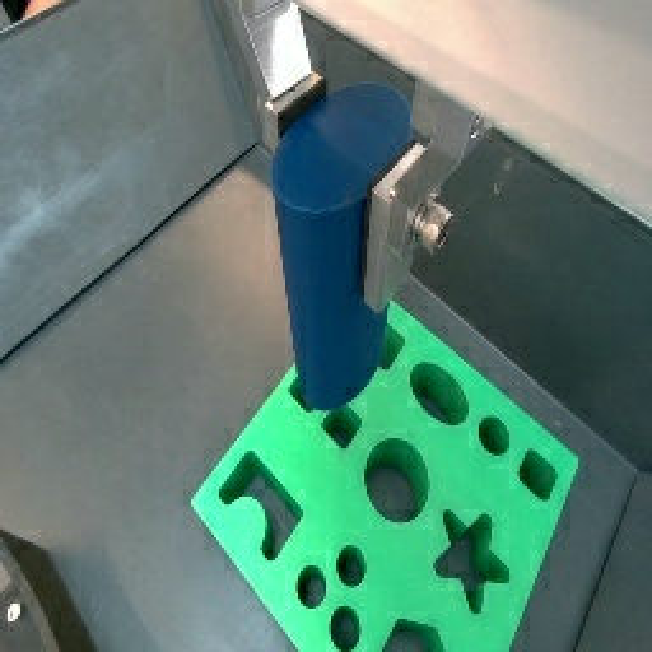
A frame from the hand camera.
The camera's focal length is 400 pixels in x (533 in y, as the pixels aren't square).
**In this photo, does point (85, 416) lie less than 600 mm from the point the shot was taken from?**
yes

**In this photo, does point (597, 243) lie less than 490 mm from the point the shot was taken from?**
yes

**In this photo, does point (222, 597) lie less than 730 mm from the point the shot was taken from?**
yes

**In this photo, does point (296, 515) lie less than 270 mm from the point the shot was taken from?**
no

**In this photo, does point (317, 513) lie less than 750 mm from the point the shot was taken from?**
yes

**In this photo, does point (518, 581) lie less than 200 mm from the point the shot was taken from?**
no

